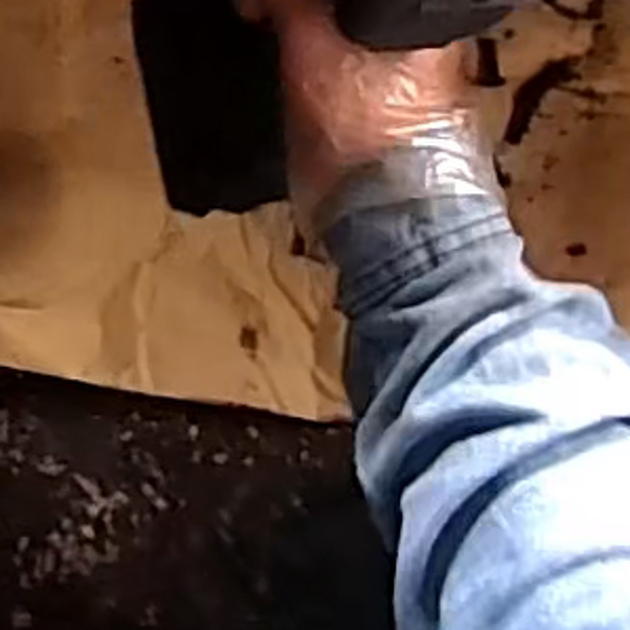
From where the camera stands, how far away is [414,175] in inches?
15.91

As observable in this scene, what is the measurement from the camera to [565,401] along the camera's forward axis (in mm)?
388

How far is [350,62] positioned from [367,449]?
0.132 m

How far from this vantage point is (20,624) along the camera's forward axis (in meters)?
0.766

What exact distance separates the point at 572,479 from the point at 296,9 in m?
0.175

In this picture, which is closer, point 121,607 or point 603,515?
point 603,515

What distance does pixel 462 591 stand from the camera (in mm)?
396

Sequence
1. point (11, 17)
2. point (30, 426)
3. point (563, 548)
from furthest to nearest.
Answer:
point (30, 426) → point (11, 17) → point (563, 548)

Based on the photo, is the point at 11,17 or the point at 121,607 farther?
the point at 121,607

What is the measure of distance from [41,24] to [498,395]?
40.4cm

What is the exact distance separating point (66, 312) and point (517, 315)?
0.358 m

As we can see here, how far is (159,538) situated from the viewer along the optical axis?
77.6 cm

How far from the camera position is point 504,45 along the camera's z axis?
0.760 metres

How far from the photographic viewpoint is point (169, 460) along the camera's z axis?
2.532ft

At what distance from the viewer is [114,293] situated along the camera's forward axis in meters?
0.705

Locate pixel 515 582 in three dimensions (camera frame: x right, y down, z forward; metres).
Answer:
(0.061, 0.081, 0.384)

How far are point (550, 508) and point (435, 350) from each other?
0.060 m

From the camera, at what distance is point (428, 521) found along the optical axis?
400mm

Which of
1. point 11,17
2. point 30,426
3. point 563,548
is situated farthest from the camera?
point 30,426

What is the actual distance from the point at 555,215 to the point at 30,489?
0.371 m

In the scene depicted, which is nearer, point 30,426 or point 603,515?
point 603,515

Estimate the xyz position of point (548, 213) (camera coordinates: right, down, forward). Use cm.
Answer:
(14.6, -6.4, 76.7)

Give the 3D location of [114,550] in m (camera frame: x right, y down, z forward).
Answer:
(-0.127, 0.148, 0.770)
